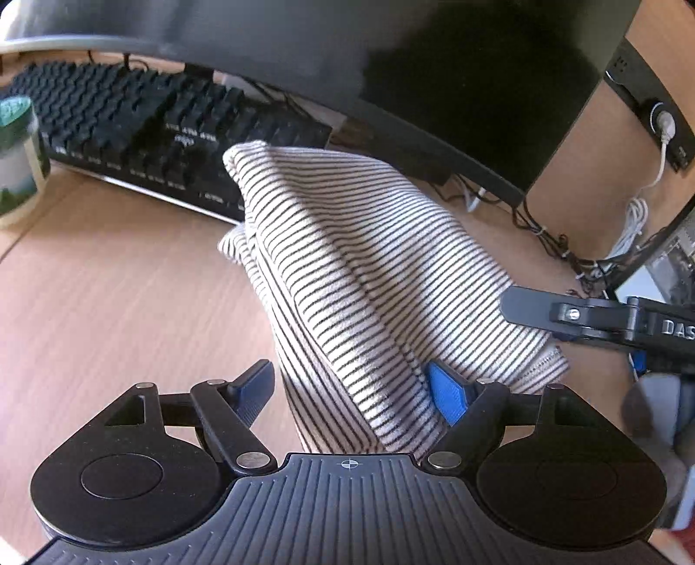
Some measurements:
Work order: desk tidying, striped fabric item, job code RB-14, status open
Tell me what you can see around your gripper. My dark gripper is at the bottom of the view, with its fingers at a bunched piece of striped fabric. Behind the fabric are a keyboard and a large screen, with cables and a plug off to the right. A small container sits at the left edge, and a dark cylindrical piece of equipment reaches in from the right.
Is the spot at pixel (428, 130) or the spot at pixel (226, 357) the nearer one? the spot at pixel (226, 357)
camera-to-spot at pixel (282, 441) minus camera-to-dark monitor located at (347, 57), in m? -0.054 meters
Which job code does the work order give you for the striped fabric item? RB-14
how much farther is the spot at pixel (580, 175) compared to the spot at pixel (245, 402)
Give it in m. 0.318 meters
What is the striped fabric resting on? The wooden desk
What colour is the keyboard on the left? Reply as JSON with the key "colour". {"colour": "black"}
